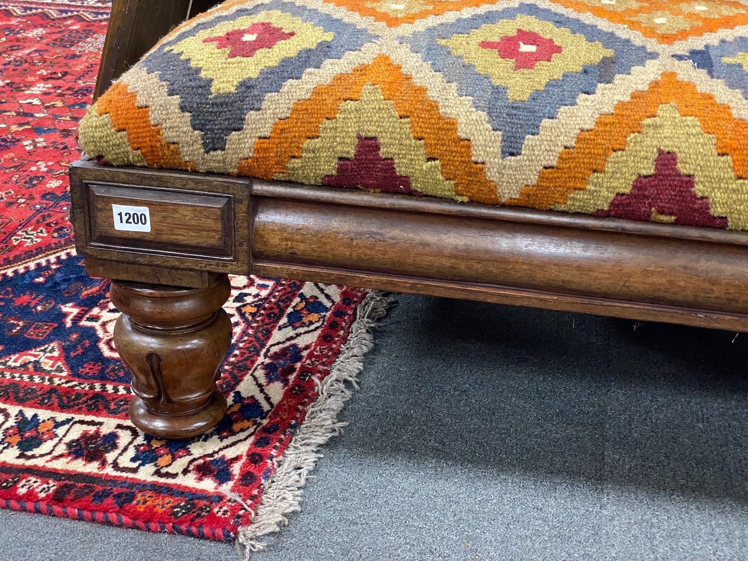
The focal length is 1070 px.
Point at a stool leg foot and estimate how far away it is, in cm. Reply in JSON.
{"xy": [172, 354], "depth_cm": 94.4}
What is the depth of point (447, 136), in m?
0.83
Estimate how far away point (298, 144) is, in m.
0.84
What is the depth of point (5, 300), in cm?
124.2
